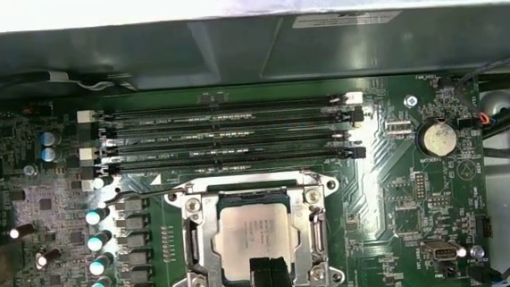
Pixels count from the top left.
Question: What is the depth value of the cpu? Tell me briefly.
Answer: 20.2 cm, roughly.

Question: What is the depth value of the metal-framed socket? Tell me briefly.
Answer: 20.7 cm, roughly.

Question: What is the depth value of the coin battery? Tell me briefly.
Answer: 20.8 cm, roughly.

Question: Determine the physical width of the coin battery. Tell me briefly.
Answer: roughly 2.3 cm

